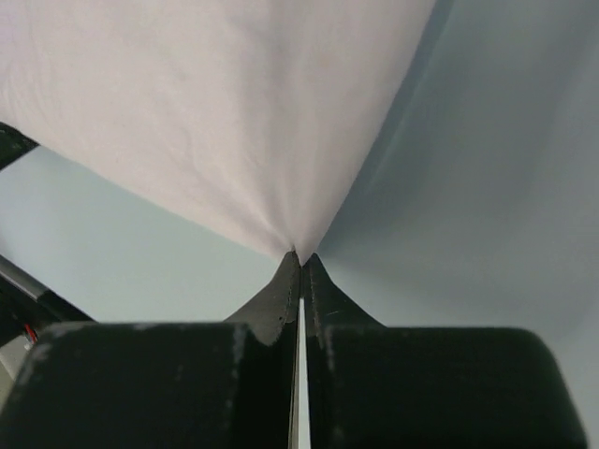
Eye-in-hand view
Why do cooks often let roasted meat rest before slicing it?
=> Resting helps the meat hold on to more of its juices when it is cut.
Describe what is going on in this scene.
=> A black two-fingered gripper is pinching a pale piece of fabric, which spreads out toward the top of the view. Behind it is a plain, light bluish-grey surface. Some dark objects, including a bar-like one, are partly visible at the left edge.
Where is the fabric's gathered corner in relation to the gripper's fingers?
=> The gathered corner is between the tips of the gripper's two fingers.
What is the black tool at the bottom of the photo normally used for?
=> Gripping and picking up objects
Which is nearer to the camera, would you say: the white cloth seen at (215, 103) or the spot at pixel (143, 348)?
=> The spot at pixel (143, 348) sits closer.
